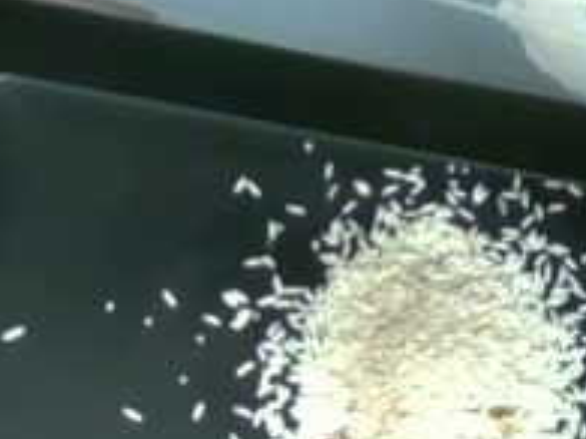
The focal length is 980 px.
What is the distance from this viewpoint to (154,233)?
0.353m

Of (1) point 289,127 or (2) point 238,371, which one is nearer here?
(2) point 238,371

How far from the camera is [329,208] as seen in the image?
13.76 inches

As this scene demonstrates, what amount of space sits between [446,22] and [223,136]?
99 millimetres

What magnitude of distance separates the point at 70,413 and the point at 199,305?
0.052 metres

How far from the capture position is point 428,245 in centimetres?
33.9

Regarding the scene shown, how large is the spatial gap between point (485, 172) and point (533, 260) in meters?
0.037

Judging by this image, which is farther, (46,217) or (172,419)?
(46,217)

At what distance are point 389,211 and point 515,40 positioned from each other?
7.9cm

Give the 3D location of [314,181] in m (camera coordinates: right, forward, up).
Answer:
(0.009, 0.354, 0.013)

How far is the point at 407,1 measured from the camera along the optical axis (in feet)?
0.970

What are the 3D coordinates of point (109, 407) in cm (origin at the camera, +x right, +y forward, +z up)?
(-5.6, 33.5, -6.0)

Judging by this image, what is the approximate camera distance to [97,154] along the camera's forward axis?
36.6 cm

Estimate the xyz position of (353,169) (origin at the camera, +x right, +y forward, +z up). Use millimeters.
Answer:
(23, 354, 18)

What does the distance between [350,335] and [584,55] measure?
0.119m

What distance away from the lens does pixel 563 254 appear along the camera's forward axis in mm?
335

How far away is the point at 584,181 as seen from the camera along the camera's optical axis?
343 millimetres

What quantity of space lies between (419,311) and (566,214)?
0.066 m

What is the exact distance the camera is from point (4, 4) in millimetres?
350

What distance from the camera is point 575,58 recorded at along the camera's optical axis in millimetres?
297
